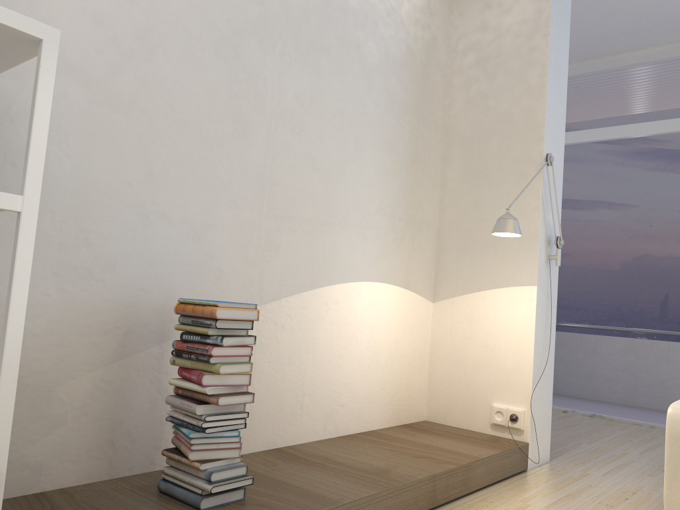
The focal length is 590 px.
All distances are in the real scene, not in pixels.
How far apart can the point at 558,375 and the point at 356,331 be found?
179 inches

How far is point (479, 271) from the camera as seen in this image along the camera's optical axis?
12.4 feet

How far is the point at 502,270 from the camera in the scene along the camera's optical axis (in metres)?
3.69

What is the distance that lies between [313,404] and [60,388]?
4.43 ft

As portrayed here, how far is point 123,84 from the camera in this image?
7.33ft

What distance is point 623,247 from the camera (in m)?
9.99

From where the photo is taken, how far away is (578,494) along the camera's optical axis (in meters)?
3.06

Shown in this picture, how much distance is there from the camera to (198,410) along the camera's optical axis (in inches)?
79.2

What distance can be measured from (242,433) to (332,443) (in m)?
0.56

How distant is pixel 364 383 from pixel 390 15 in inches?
87.1

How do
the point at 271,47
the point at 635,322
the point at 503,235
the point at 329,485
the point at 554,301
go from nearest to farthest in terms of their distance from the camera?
the point at 329,485, the point at 271,47, the point at 503,235, the point at 554,301, the point at 635,322

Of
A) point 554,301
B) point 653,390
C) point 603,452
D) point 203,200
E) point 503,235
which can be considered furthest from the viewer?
point 653,390

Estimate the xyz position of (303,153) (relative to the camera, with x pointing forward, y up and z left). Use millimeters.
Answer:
(2995, 515, 187)

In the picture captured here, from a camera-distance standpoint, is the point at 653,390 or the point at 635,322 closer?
the point at 653,390

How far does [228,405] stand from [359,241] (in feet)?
5.03

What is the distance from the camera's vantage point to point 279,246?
2.87 metres

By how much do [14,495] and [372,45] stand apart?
9.24 ft

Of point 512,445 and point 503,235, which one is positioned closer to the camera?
point 503,235

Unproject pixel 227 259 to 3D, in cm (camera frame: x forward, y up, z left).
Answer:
(262, -2, 50)

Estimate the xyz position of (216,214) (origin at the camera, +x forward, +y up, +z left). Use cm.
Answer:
(258, 18, 54)

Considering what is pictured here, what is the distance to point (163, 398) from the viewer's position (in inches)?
93.5

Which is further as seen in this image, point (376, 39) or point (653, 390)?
point (653, 390)

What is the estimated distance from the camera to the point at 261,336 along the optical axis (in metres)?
2.79
